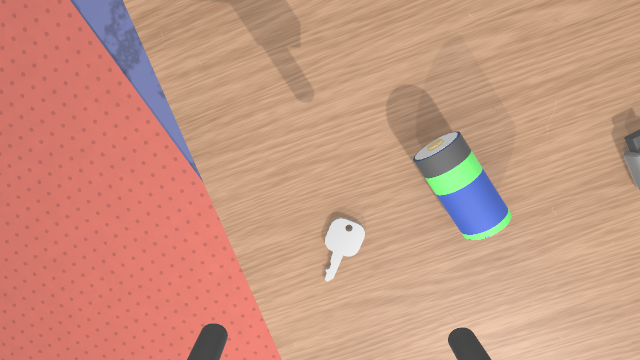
**Question:** How much more forward travel do the fingers need to be level with the battery (cm)? Use a full sentence.
**Answer:** The remaining forward travel before the fingers are even with the battery is 5.2 cm.

**Question:** I'd like to know the vertical offset, gripper frame, from my fingers' line to the battery. Report lengths in cm. Use a full sentence.
**Answer:** Aligning the fingers with the battery, as seen in the wrist camera, takes a vertical move of 4.1 cm up.

**Question:** Shift needed to aim at the key, excluding any forward motion (cm)? Use a full sentence.
**Answer:** Depth aside, aligning with the key needs a move of 0.7 cm right and 0.3 cm up.

**Question:** In this wrist-cam shot, is the battery right of the fingers? Reply YES or NO.
**Answer:** YES

**Question:** What vertical offset, in the gripper frame, lies between pixel [390, 224] and the gripper's approach axis (cm)? Use a full sentence.
**Answer:** In the end effector frame, the vertical misalignment between the approach axis and pixel [390, 224] is 1.3 cm up.

**Question:** does pixel [262, 278] fall within 20 cm of gripper tips
Reply YES or NO.
**Answer:** YES

**Question:** Gripper-to-pixel [414, 240] alignment offset, please. Report lengths in cm. Use a full sentence.
**Answer:** The lateral and vertical move bringing the gripper in line with pixel [414, 240] is 4.8 cm right and 0.4 cm up.

